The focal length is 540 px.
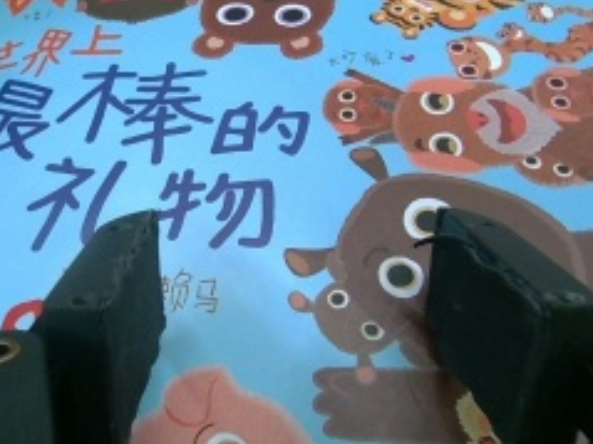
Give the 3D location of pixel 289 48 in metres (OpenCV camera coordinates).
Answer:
(-0.002, -0.051, 0.158)

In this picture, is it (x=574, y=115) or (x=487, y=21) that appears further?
(x=487, y=21)

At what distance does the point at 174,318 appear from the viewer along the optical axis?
11.2 centimetres

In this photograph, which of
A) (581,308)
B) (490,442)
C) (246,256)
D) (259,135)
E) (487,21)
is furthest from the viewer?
(487,21)

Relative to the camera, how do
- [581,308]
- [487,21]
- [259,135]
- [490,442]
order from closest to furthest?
1. [581,308]
2. [490,442]
3. [259,135]
4. [487,21]

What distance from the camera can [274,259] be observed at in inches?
4.69

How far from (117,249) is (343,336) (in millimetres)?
51

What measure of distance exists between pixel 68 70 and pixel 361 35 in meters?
0.088

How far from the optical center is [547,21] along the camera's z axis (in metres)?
0.159

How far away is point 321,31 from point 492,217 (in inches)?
3.03

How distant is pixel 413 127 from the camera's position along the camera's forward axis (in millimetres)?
139

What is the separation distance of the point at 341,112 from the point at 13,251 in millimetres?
89

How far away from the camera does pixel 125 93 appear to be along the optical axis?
15.1cm

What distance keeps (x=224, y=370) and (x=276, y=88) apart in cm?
8.0

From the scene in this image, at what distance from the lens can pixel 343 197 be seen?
127 mm

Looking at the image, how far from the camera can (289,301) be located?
113 mm

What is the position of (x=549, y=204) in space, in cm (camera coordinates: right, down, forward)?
(5.6, -0.4, 12.4)

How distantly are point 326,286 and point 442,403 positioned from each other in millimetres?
32

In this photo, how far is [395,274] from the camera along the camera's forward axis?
0.116 metres

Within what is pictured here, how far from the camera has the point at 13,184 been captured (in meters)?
0.134

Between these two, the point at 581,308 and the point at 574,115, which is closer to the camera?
the point at 581,308

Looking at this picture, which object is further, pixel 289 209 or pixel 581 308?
pixel 289 209

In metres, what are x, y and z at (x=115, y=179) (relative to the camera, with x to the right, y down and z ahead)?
(-0.046, -0.011, 0.134)
